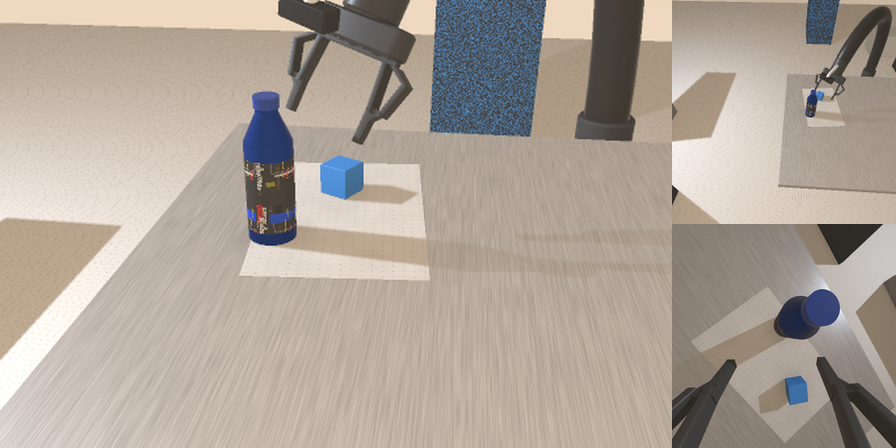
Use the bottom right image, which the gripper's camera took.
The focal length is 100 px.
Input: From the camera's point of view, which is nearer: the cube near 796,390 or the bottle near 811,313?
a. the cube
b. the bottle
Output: b. the bottle
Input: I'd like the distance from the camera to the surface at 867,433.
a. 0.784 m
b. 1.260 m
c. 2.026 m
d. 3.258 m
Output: b. 1.260 m
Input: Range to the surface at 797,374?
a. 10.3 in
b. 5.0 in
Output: a. 10.3 in
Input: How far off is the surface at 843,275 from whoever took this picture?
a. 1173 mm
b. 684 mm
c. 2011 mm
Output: a. 1173 mm
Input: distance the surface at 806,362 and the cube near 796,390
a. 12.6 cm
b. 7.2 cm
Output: b. 7.2 cm
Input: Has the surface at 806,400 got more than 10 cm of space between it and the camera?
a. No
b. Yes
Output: b. Yes
